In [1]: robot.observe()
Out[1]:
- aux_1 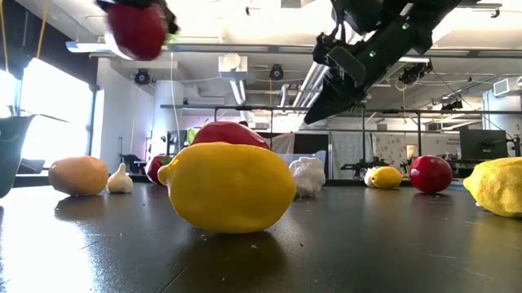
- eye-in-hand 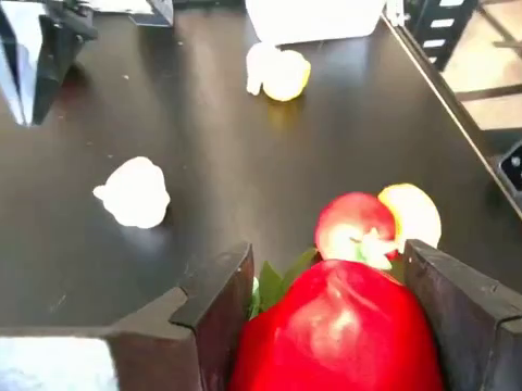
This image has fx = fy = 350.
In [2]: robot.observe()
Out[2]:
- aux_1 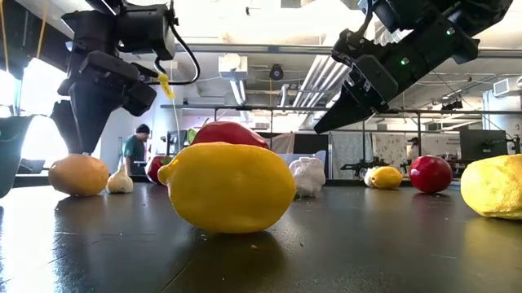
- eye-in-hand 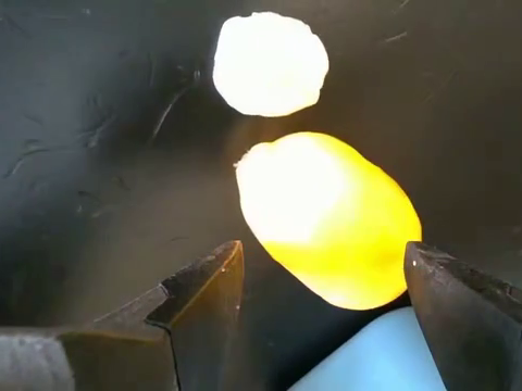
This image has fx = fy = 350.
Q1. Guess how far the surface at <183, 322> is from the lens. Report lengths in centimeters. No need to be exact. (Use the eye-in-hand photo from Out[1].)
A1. ~6 centimetres

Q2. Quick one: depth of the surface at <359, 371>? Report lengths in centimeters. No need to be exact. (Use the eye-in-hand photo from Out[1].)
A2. ~7 centimetres

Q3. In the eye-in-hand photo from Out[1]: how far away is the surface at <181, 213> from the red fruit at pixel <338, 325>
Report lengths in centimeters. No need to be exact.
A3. ~28 centimetres

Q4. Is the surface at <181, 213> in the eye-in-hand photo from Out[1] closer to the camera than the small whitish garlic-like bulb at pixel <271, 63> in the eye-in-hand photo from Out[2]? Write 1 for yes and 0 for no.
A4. 0

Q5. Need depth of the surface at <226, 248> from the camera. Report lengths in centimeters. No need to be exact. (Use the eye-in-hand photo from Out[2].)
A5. ~10 centimetres

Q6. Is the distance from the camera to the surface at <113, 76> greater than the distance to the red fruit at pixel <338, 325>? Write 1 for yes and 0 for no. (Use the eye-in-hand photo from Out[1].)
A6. 1

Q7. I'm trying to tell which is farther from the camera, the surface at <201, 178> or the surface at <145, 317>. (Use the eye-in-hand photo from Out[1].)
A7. the surface at <201, 178>

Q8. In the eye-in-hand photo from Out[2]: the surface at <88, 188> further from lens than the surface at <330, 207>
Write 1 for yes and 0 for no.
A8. 1

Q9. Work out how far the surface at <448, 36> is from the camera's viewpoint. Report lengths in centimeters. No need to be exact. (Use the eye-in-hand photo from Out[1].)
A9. ~67 centimetres

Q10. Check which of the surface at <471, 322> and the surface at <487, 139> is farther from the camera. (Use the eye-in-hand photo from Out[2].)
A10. the surface at <487, 139>

